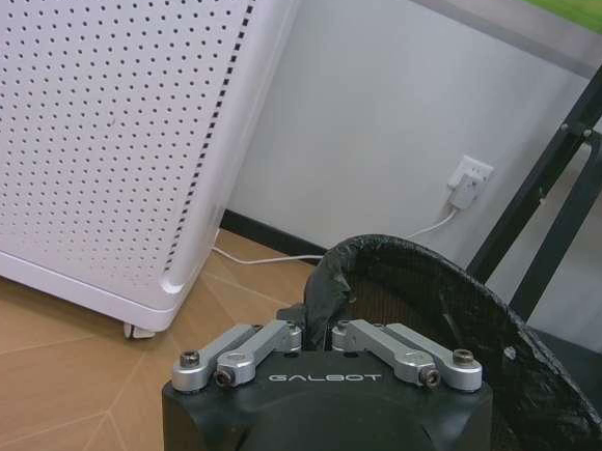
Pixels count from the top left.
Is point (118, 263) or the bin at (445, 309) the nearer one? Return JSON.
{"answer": "bin at (445, 309)"}

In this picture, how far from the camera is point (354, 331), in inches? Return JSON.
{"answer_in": 7.1}

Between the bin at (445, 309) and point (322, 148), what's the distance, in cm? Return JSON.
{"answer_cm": 77.0}

